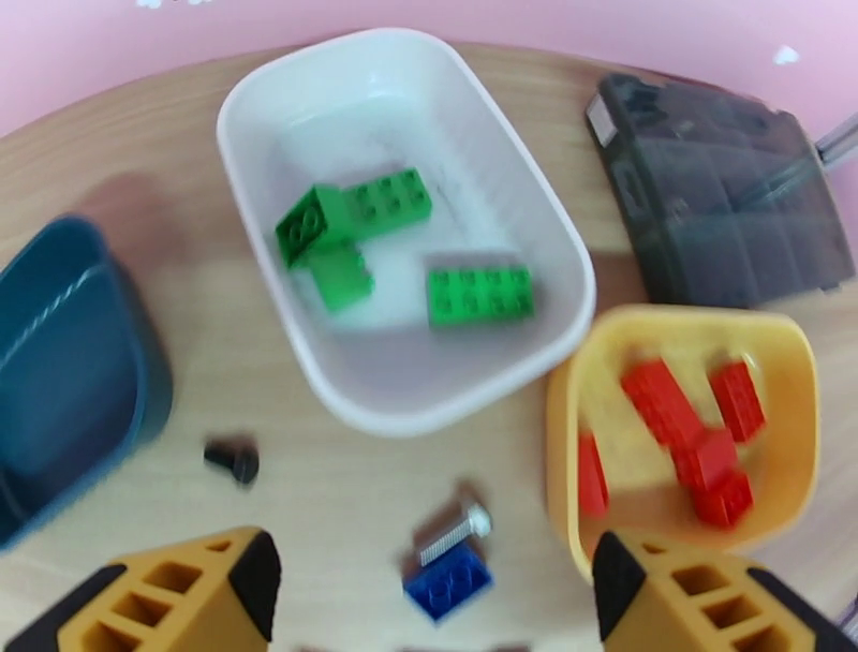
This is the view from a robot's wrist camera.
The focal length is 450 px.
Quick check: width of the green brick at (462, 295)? 33 millimetres
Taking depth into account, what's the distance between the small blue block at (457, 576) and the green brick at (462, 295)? 171 millimetres
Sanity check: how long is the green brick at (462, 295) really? 65 millimetres
